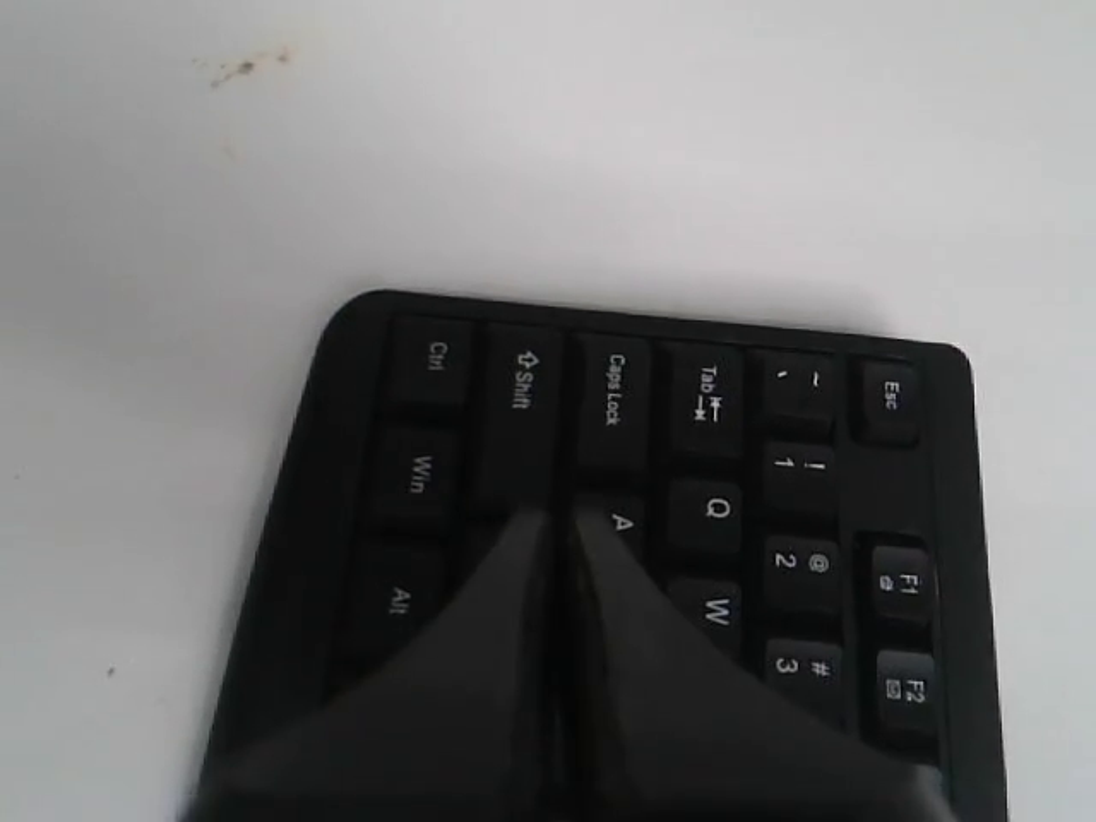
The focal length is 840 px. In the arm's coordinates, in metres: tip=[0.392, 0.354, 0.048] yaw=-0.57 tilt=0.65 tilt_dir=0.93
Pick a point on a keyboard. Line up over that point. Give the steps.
Keyboard: at (785, 471)
Where the gripper would land: (532, 621)
Offset right in the picture ~ 0.049 m
Offset up in the picture ~ 0.029 m
Picture right, in the arm's axes = (cos(yaw), sin(yaw)) = (cos(-0.57), sin(-0.57)) = (0.842, -0.540)
Picture up, in the arm's axes = (-sin(yaw), cos(yaw)) = (0.540, 0.842)
Move = offset right * picture right + offset up * picture up = 0.049 * (0.842, -0.540) + 0.029 * (0.540, 0.842) = (0.057, -0.002) m
New position = tip + move = (0.392, 0.354) + (0.057, -0.002) = (0.449, 0.352) m
Distance to move = sqrt(0.057**2 + (-0.002)**2) = 0.057 m
Lined up before moving (within 0.02 m)? 0.057 >= 0.02, so no
